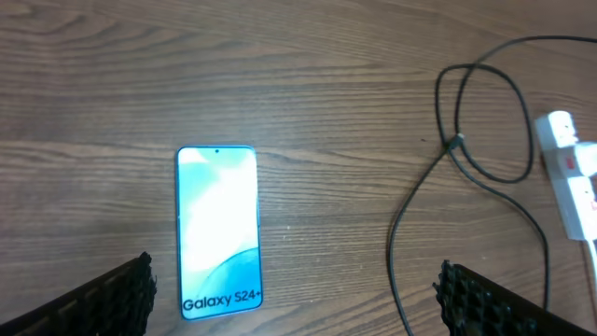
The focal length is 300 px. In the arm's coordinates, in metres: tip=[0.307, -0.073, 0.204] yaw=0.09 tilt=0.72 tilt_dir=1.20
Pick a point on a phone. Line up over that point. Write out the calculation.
Phone: pixel (216, 168)
Going straight down, the gripper lands at: (217, 240)
Gap right in the picture ≈ -0.004 m
Gap up in the picture ≈ 0.069 m
Picture right, in the arm's axes = (cos(yaw), sin(yaw)) = (cos(0.09), sin(0.09)) = (0.996, 0.090)
Picture up, in the arm's axes = (-sin(yaw), cos(yaw)) = (-0.090, 0.996)
Move = gap right × picture right + gap up × picture up = -0.004 × (0.996, 0.090) + 0.069 × (-0.090, 0.996) = (-0.010, 0.068) m
New position = tip + move = (0.307, -0.073) + (-0.010, 0.068) = (0.297, -0.005) m
Distance to move = √((-0.010)² + 0.068²) = 0.069 m
Lined up before the move (within 0.02 m)? 0.069 ≥ 0.02, so no
